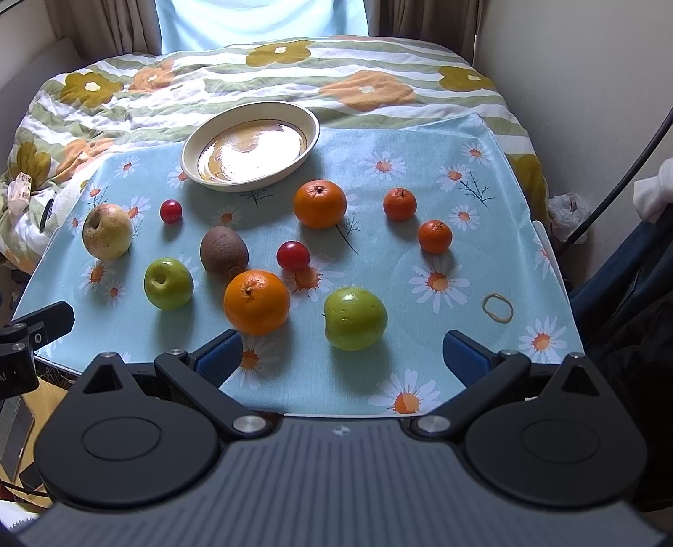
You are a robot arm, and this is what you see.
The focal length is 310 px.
How wide should I open the fingers to get around the orange located at 255,297?
A. 5.9 centimeters
B. 4.2 centimeters
Answer: A
Can I get the width of the larger green apple located at 356,318?
A. 5.0 centimeters
B. 1.4 centimeters
C. 2.7 centimeters
Answer: A
Compute the depth of the white bowl located at 274,111 in camera coordinates.
A. 22.1 centimeters
B. 5.4 centimeters
C. 10.9 centimeters
D. 44.9 centimeters
Answer: D
